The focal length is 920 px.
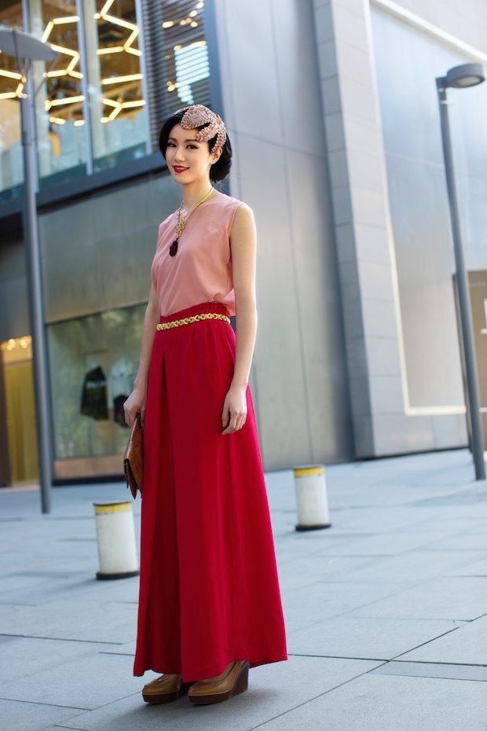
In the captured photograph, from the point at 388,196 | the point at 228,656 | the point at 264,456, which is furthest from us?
the point at 388,196

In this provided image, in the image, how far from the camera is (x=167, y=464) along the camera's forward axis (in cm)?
347

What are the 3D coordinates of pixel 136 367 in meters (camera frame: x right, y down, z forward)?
(-2.09, 0.04, 17.92)

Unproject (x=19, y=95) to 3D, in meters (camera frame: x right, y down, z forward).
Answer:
(-5.14, -6.19, 21.06)

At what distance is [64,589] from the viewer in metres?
6.38

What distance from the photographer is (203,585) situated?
10.6ft

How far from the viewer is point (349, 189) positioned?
19.1 meters

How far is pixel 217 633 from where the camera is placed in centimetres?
321

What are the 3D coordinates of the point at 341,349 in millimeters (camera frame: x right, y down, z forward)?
(2024, -333, 19016)

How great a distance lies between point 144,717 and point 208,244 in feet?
5.61

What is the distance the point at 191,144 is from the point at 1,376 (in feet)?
62.3

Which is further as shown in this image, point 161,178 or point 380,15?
point 380,15

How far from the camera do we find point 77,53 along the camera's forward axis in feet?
64.8

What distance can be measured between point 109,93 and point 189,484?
665 inches

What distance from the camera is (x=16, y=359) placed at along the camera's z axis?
2147cm

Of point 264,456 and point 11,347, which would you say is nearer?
point 264,456

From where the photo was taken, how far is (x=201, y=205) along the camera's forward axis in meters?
3.58

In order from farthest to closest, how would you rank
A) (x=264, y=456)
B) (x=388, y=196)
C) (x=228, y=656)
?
(x=388, y=196)
(x=264, y=456)
(x=228, y=656)

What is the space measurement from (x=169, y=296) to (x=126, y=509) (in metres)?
3.61

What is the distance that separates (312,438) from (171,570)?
48.7 ft

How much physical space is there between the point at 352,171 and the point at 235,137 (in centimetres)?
325

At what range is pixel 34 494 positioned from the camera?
59.8 feet

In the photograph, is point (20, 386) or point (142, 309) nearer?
point (142, 309)
